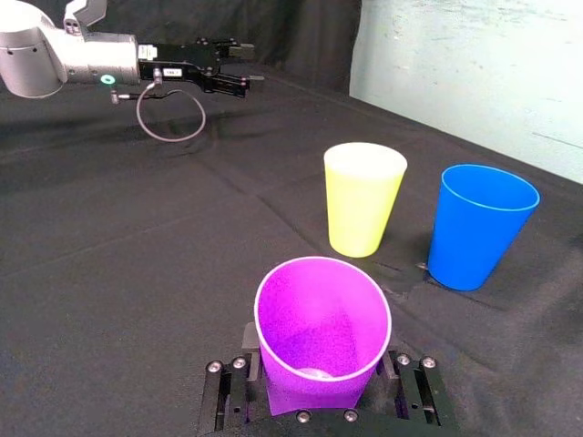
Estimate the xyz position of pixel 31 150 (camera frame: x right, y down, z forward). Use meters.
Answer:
(-0.353, -0.099, 0.476)

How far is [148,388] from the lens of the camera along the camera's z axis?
0.685 ft

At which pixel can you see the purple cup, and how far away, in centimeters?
(322, 333), 19.1 centimeters

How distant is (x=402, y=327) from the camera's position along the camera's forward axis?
9.79 inches

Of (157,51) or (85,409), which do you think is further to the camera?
(157,51)

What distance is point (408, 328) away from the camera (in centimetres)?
24.8

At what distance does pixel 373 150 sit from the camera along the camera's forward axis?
11.98 inches

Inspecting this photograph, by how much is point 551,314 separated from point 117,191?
41.7cm

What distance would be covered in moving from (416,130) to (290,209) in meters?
0.298

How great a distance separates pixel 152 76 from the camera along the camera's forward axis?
432 millimetres

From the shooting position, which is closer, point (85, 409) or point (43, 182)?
point (85, 409)

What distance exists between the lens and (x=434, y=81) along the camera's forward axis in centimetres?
83.6

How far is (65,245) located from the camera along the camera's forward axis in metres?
0.314

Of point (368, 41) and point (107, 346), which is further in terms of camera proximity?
point (368, 41)

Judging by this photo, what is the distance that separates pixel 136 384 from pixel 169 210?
18.9 centimetres

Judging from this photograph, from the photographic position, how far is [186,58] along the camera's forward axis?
0.436 meters

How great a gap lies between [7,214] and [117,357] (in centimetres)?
23.6

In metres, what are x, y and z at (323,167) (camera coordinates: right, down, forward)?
(0.036, -0.070, 0.446)
